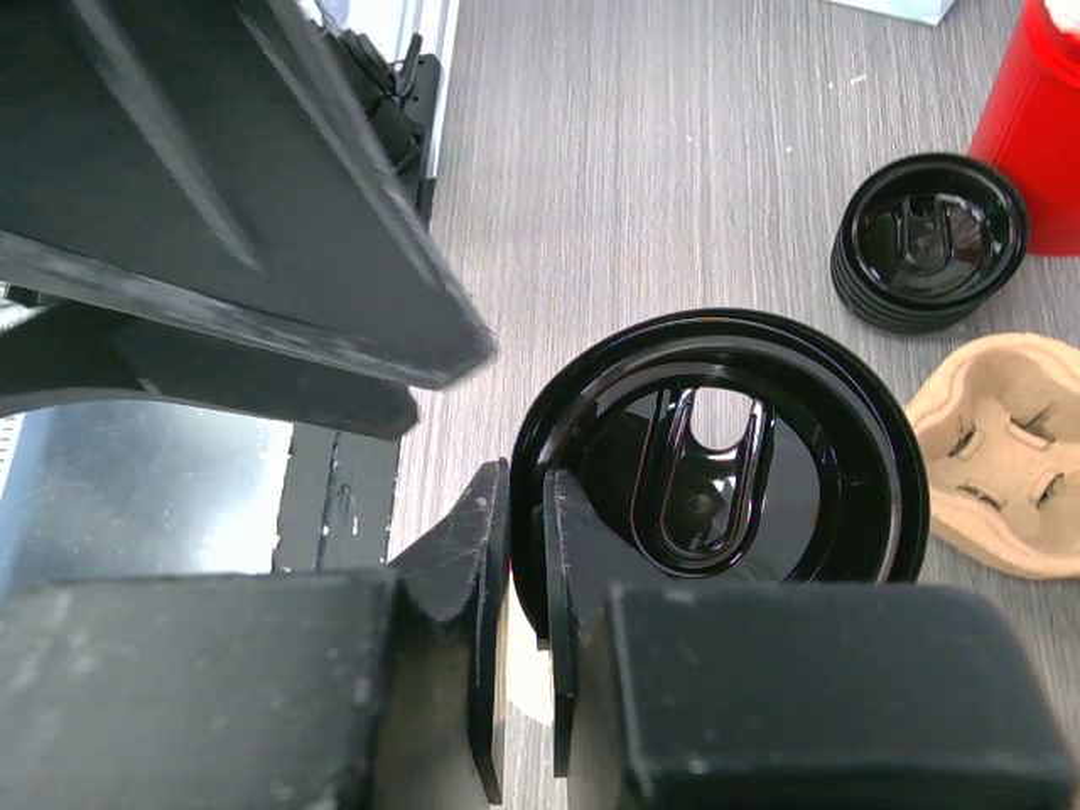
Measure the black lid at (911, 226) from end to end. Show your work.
Physical size ≈ 8.8 cm
Edges: (866, 181), (984, 299)
Size in the image = √((984 − 866)² + (299 − 181)²) = 167 px
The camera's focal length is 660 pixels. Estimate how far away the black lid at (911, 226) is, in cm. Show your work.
Distance = focal length × physical size / size in the image = 660 × 8.8 / 167 = 34.8 cm
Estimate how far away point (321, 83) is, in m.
0.100
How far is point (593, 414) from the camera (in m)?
0.146
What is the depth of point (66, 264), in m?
0.086
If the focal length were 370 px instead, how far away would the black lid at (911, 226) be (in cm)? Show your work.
Distance = focal length × physical size / size in the image = 370 × 8.8 / 167 = 19.5 cm
